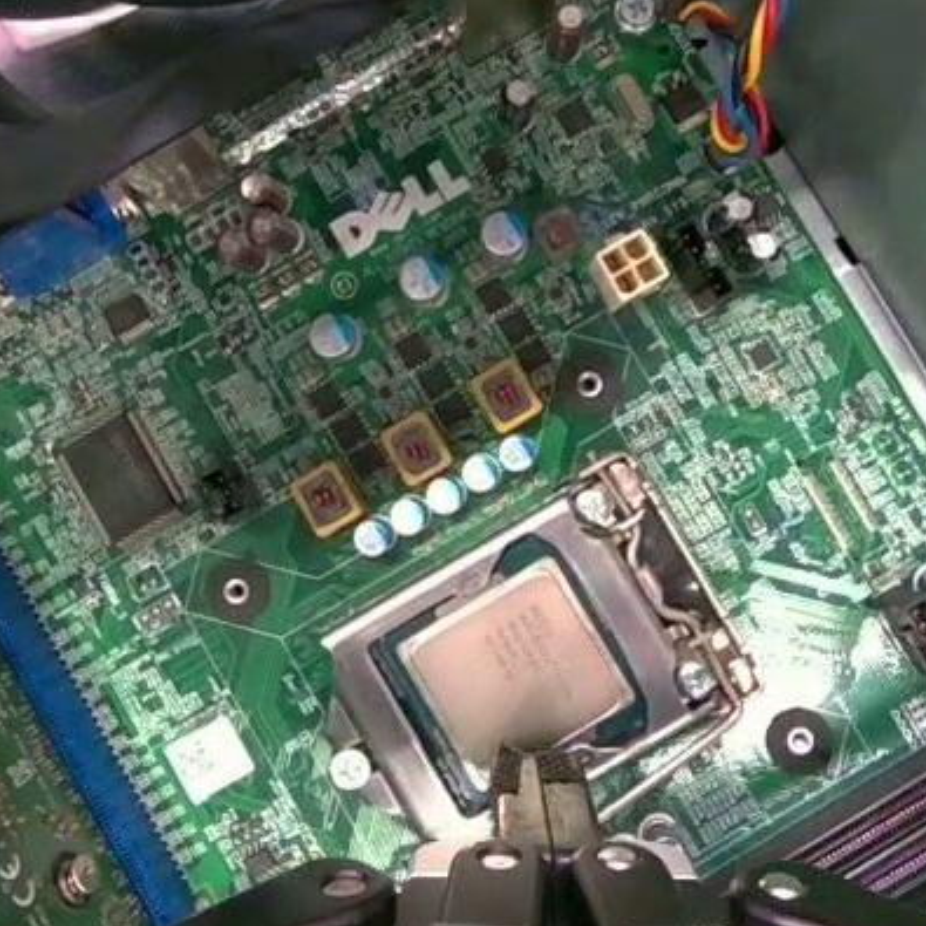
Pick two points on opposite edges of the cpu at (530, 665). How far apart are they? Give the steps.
Actual size ≈ 3.3 cm
Opposite edges: (436, 720), (596, 628)
Apparent size = √((596 - 436)² + (720 - 628)²) = 185 px
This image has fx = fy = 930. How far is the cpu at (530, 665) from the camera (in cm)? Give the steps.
Depth = focal length × actual size / apparent size = 930 × 3.3 / 185 = 16.6 cm
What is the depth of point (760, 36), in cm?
11.1
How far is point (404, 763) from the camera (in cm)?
16.6
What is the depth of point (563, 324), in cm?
17.3
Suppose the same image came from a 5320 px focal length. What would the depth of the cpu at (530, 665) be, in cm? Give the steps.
Depth = focal length × actual size / apparent size = 5320 × 3.3 / 185 = 94.9 cm
